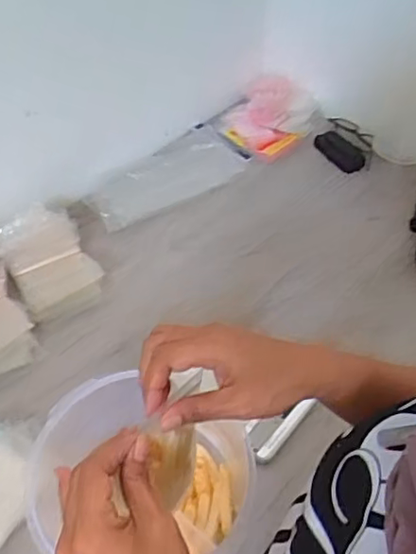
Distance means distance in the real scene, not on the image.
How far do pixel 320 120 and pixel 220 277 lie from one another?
1.559ft

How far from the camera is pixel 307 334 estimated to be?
0.847m

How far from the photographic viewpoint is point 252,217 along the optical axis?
1.007 meters

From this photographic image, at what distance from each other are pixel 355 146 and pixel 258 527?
0.753 m

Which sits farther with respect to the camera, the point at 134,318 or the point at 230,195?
the point at 230,195

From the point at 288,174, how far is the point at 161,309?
384 mm

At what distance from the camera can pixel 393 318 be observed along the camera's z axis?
33.83 inches

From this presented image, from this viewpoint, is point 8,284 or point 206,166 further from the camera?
point 206,166

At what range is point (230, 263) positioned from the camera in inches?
37.30

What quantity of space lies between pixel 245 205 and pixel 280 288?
19.5 centimetres

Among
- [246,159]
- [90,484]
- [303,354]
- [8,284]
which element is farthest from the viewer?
[246,159]

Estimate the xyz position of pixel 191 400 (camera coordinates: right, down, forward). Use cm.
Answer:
(-1.2, 8.8, 40.7)

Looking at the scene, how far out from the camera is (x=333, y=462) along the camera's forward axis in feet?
1.162

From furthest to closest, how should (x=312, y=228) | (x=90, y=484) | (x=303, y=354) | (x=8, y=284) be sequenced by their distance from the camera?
(x=312, y=228)
(x=8, y=284)
(x=303, y=354)
(x=90, y=484)

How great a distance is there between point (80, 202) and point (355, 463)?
0.790 m

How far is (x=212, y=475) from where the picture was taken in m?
0.663

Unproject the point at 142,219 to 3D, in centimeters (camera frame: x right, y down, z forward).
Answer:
(-11.5, -10.0, 99.2)

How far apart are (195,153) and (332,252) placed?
341 millimetres

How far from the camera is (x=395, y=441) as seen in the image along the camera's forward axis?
32.9 centimetres

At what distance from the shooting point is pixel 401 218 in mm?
1003

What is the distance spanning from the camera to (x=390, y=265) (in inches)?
36.90

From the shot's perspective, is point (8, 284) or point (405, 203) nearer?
point (8, 284)

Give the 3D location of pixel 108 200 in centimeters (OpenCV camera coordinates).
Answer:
(-17.9, -13.6, 101.5)
